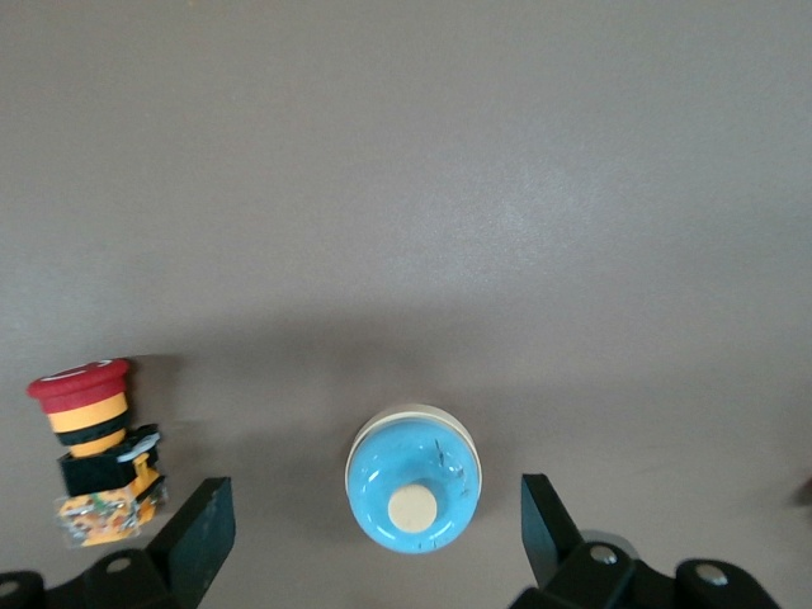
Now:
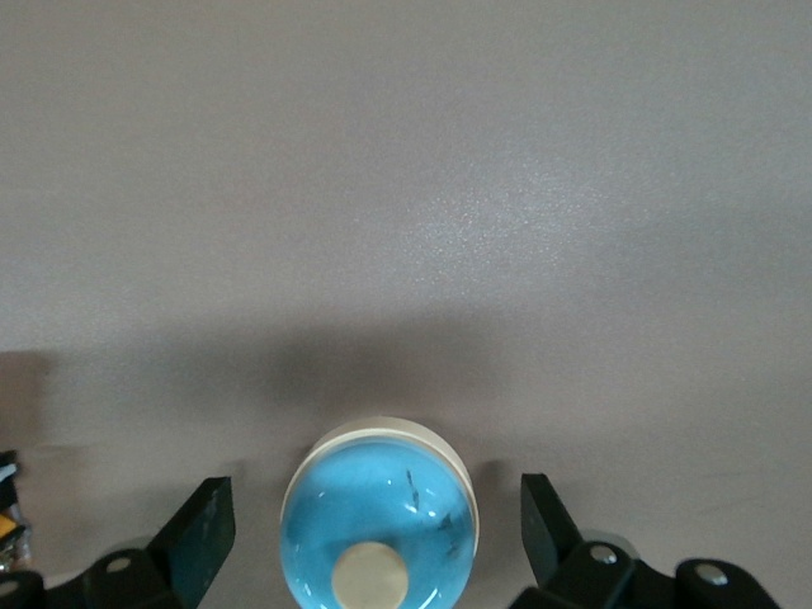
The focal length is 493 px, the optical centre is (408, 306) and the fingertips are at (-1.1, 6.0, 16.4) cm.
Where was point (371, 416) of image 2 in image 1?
[405, 403]
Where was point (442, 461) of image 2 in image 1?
[456, 433]
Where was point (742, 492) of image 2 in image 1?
[665, 459]
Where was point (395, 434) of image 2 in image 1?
[424, 415]
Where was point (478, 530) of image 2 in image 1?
[481, 479]
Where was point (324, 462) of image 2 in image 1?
[376, 435]
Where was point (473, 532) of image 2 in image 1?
[478, 480]
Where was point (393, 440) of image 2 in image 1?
[423, 420]
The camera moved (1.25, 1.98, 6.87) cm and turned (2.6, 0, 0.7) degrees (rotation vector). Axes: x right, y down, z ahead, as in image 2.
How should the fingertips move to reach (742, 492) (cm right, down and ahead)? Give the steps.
In image 1: (665, 459)
Lens distortion: small
Corrected for the turn = (665, 459) rotated by (-2.6, 0, -0.7) degrees = (671, 481)
Parallax in x = 671 − 742 = -71 px
Pixels from centre = 671 − 408 = 263 px
Depth = (focal length × move right − pixels from centre × move ahead) ÷ parallax = (493 × 1.25 − 263 × 6.87) ÷ (-71) = (616.25 − 1806.81) ÷ (-71) = -1190.56 ÷ (-71) = 16.8 cm
Right of the camera ≈ 11.6 cm
Down from the camera ≈ 6.4 cm
Offset = (right, down, depth) − fingertips = (11.6, 6.4, 16.8) − (-1.1, 6.0, 16.4) = (12.7, 0.4, 0.4) cm
Would closing now pinch that exact spot? no
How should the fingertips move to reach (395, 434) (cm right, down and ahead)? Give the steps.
In image 1: (424, 415)
Lens distortion: small
Corrected for the turn = (424, 415) rotated by (-2.6, 0, -0.7) degrees = (426, 439)
Parallax in x = 426 − 395 = 31 px
Pixels from centre = 426 − 408 = 18 px
Depth = (focal length × move right − pixels from centre × move ahead) ÷ parallax = (493 × 1.25 − 18 × 6.87) ÷ 31 = (616.25 − 123.66) ÷ 31 = 492.59 ÷ 31 = 15.9 cm
Right of the camera = (x − centre x) × depth ÷ focal length = (395 − 408) × 15.9 ÷ 493 = -0.4 cm
Down from the camera = (y − centre y) × depth ÷ focal length = (434 − 306) × 15.9 ÷ 493 = 4.1 cm
Offset = (right, down, depth) − fingertips = (-0.4, 4.1, 15.9) − (-1.1, 6.0, 16.4) = (0.7, -1.9, -0.5) cm
Would closing now pinch that exact spot? no
